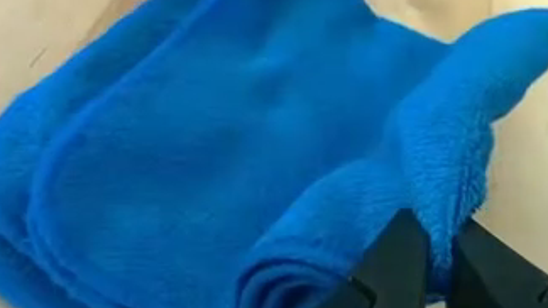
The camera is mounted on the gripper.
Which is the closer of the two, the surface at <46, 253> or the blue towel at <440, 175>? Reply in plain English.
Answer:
Of the surface at <46, 253> and the blue towel at <440, 175>, the shallower in depth is the blue towel at <440, 175>.
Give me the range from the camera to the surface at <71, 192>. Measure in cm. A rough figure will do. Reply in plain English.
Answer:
From where the picture was taken, the surface at <71, 192> is about 14 cm away.
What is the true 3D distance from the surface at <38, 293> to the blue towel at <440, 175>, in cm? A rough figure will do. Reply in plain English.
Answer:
The real-world distance between the surface at <38, 293> and the blue towel at <440, 175> is approximately 9 cm.
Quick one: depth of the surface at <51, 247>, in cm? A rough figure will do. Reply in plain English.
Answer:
The camera is separated from the surface at <51, 247> by 13 cm.
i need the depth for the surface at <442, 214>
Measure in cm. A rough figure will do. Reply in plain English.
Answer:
The estimated depth of the surface at <442, 214> from the camera is 9 cm.
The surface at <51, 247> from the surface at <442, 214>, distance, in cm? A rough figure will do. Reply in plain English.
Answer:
The surface at <442, 214> lies at a distance from the surface at <51, 247> of about 8 cm.
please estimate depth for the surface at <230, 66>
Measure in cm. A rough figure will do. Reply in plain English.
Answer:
From the lens, the surface at <230, 66> is about 17 cm away.
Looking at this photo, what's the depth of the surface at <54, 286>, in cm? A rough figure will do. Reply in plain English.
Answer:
The camera sees the surface at <54, 286> at a depth of 13 cm.
